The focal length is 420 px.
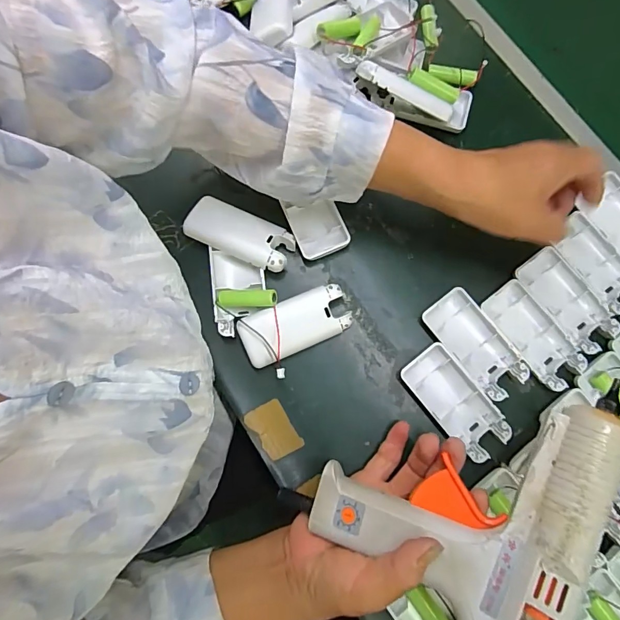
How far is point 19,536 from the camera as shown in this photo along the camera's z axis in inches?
7.70

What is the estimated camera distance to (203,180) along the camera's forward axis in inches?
15.92

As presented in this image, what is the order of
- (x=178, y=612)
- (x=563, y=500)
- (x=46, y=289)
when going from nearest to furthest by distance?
(x=46, y=289) < (x=563, y=500) < (x=178, y=612)

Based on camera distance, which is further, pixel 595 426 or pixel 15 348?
pixel 595 426

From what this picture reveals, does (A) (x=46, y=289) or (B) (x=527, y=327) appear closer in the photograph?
(A) (x=46, y=289)

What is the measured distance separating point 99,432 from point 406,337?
0.242m

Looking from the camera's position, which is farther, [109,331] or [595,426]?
[595,426]

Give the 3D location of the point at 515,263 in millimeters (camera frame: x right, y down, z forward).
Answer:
(182, -41, 360)

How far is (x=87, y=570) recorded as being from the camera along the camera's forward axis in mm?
247

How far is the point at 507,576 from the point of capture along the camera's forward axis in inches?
9.67

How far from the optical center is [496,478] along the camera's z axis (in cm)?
33.3

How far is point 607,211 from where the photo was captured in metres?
0.380

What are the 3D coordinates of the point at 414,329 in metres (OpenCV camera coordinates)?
(0.093, 0.016, 0.364)

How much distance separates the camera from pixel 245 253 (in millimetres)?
363

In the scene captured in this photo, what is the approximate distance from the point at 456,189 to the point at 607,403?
0.552 ft

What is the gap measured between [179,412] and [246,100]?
202mm

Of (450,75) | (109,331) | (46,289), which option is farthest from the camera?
(450,75)

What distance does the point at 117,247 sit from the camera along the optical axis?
0.850ft

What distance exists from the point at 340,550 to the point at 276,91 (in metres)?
0.310

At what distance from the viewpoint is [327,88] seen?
270mm

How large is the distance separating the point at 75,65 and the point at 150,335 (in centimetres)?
14.2

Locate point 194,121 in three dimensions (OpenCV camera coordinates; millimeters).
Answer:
(-77, -127, 278)

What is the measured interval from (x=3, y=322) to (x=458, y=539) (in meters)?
0.274
